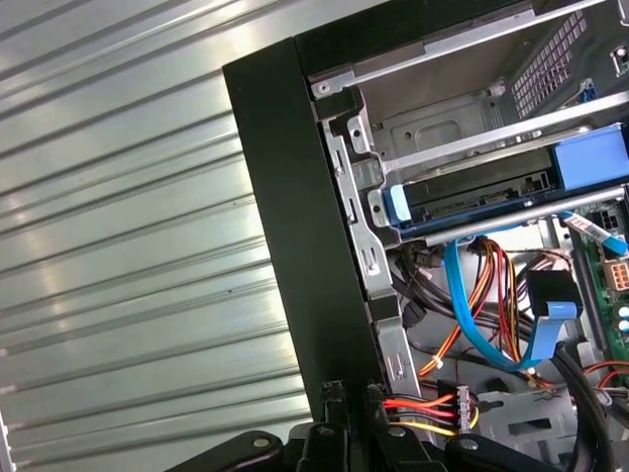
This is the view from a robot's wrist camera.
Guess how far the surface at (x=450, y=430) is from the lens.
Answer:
Close to 17.0cm.
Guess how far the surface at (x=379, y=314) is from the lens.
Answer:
Close to 17.5cm.
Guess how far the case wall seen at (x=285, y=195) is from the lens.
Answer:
Close to 17.7cm.
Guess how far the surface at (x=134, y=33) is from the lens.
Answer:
Close to 38.5cm.
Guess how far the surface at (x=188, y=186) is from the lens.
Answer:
Close to 37.7cm.
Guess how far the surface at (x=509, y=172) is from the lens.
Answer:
Close to 17.8cm.
